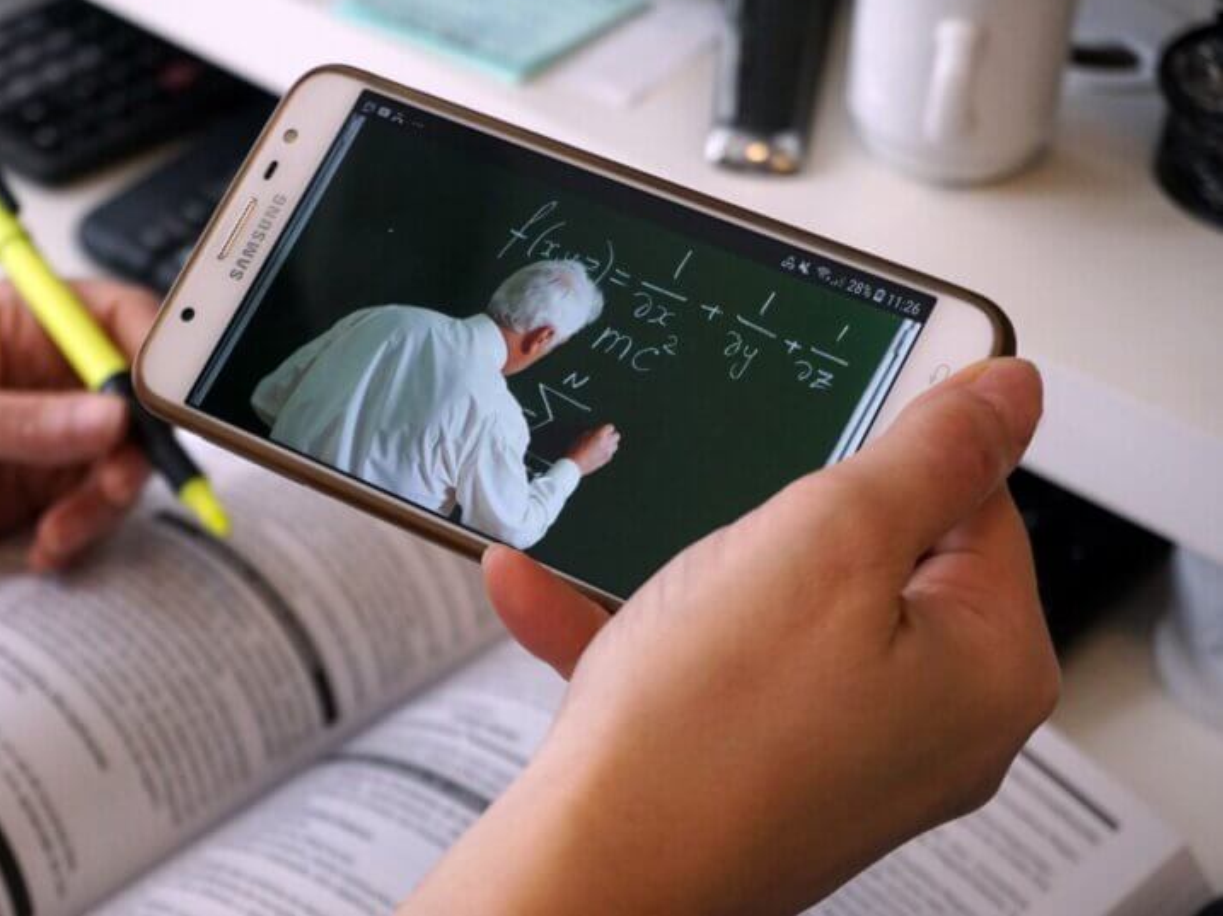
A grasp on the smartphone requires a jaw opening of about 3 inches.
The estimated length of the smartphone is 7 inches.
Between the smartphone seen at (531,333) and the book page seen at (367,804), the distance is 5 inches.
